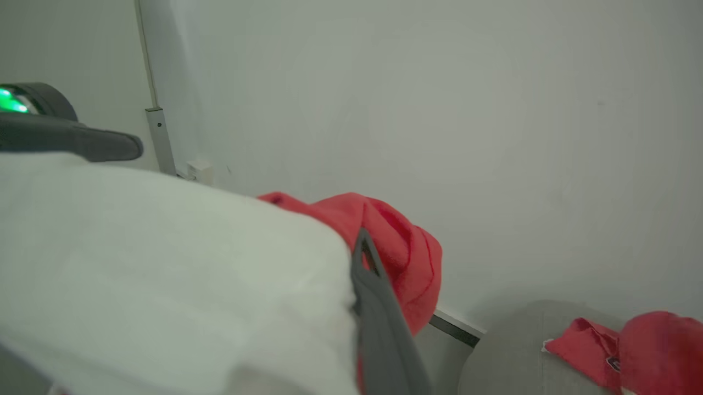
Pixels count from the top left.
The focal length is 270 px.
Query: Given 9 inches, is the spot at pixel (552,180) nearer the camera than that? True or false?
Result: false
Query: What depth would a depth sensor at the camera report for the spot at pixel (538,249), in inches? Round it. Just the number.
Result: 20
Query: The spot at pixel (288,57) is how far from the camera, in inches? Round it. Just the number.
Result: 25
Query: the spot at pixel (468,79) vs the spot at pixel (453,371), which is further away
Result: spot at pixel (453,371)
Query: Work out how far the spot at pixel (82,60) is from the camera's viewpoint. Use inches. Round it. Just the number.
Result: 24
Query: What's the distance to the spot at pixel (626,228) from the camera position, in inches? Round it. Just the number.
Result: 17
